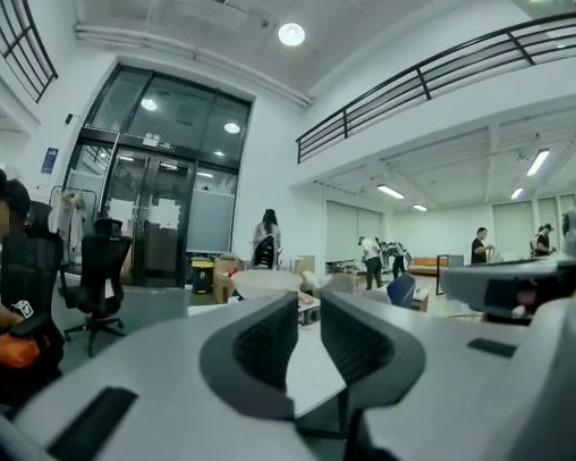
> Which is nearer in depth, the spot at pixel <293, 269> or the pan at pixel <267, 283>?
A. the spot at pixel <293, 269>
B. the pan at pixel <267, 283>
B.
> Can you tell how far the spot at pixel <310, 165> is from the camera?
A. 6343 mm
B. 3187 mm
B.
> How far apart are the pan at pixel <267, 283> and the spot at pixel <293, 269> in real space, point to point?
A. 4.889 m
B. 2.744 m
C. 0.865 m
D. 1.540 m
B.
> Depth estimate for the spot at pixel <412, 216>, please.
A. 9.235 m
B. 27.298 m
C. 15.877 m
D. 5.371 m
D.
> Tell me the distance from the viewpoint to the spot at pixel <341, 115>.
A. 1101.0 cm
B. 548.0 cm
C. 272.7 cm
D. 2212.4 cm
C.
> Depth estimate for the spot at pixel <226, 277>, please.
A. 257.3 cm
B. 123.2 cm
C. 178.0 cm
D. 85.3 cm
A.
